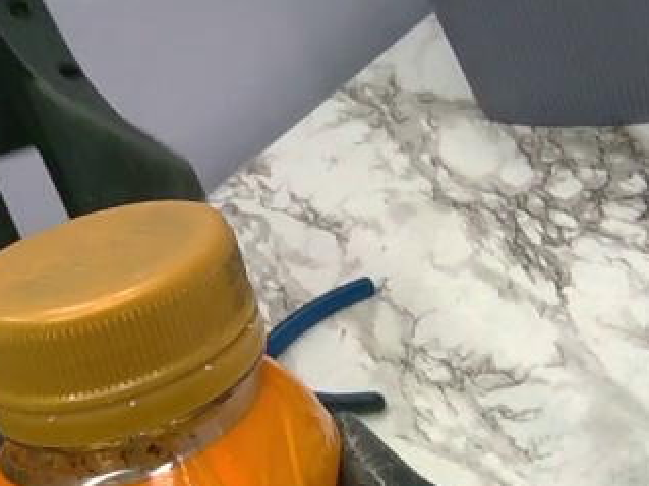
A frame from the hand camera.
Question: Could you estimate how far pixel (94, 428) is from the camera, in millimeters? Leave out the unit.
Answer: 91

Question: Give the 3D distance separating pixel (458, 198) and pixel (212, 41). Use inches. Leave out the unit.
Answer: 11.8

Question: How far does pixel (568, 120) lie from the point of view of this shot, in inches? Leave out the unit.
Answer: 25.8

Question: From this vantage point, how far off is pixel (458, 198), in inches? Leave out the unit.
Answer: 25.9

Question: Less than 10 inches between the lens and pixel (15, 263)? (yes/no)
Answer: Yes

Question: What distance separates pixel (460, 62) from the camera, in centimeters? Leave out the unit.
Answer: 67.9

